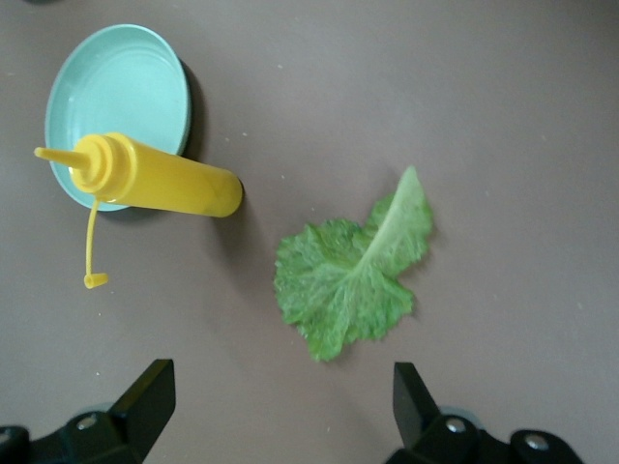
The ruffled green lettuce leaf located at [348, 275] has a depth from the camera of 30.6 cm.
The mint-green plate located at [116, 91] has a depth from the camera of 41.8 cm.
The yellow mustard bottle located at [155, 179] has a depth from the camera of 25.5 cm.
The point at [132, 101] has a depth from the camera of 41.0 cm.
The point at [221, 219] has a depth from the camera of 37.2 cm.
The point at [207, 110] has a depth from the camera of 38.3 cm.
